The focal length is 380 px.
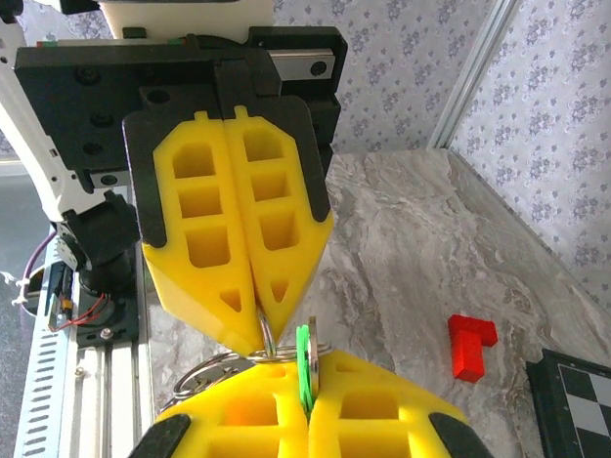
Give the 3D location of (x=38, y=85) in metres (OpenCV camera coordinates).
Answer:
(-0.073, -0.039, 0.103)

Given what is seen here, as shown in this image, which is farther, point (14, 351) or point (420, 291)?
point (420, 291)

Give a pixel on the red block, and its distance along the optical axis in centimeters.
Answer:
(472, 346), 51.8 centimeters

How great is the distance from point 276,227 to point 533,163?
0.822m

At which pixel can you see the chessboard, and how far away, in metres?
(582, 402), 0.473 metres

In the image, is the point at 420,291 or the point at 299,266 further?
the point at 420,291

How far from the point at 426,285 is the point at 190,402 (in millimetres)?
598

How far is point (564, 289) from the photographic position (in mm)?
668

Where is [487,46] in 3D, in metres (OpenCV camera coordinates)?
(0.388, -0.390, 0.806)

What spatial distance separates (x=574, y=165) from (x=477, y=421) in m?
0.500

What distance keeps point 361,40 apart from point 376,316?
0.525 metres

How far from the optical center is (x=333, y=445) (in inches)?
2.21

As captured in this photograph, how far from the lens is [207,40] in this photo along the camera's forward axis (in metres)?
0.125

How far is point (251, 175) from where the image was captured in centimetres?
10.4

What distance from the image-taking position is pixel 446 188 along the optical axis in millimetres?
822

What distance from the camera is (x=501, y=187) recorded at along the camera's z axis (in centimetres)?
84.8

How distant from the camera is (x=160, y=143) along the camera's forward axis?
0.100 m

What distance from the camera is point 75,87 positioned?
10.7 centimetres
